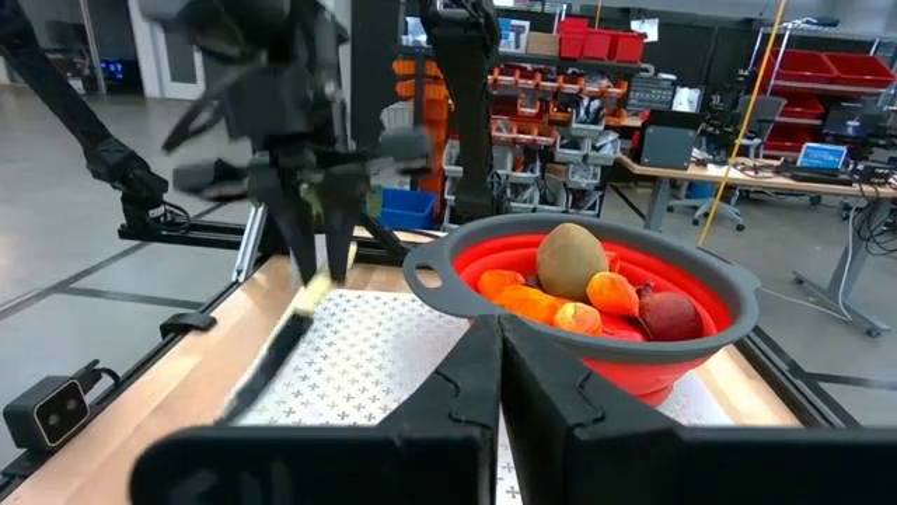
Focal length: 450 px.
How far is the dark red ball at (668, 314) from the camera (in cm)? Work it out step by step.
Real span ~ 3.9 cm
Endpoints: (639, 314), (701, 314)
Span in pixels = 701 - 639 = 62 px
Distance = focal length * real span / span in pixels = 450 * 3.9 / 62 = 28.3 cm
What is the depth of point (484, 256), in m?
0.37
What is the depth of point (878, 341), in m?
2.38
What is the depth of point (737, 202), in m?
4.69
